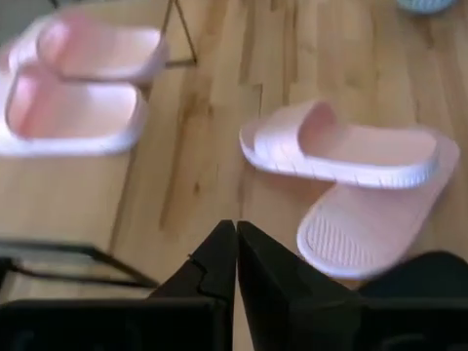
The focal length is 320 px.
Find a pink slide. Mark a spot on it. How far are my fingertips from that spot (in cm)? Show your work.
Where the fingertips would meet: pixel (236, 235), depth ≈ 11.0 cm
Pink slide: pixel (297, 144), depth ≈ 36.0 cm
Ahead = object depth - fingertip depth = 36.0 - 11.0 = 25.0 cm
Right of the fingertips ≈ 9.4 cm
Down from the fingertips ≈ -5.9 cm
Straight-line distance = √(ahead² + right² + down²) = √(25.0² + 9.4² + (-5.9)²) = 27.4 cm
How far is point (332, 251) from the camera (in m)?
0.33
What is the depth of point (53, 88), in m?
0.38
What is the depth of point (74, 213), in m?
0.33
